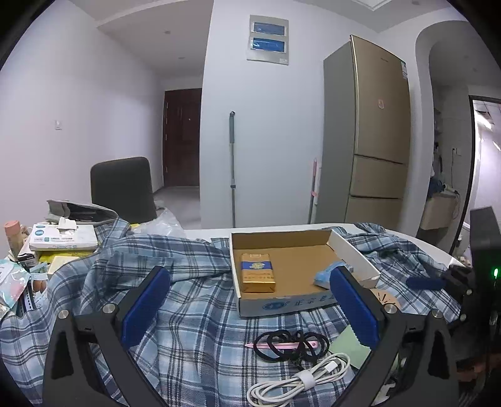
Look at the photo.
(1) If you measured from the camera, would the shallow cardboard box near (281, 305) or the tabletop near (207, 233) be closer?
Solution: the shallow cardboard box
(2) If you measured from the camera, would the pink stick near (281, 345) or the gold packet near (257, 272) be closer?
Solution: the pink stick
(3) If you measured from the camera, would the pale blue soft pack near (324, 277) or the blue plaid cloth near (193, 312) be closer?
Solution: the blue plaid cloth
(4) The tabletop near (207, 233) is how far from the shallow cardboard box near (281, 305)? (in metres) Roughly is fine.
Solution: 0.30 m
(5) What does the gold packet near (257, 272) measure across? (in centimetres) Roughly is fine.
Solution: 5 cm
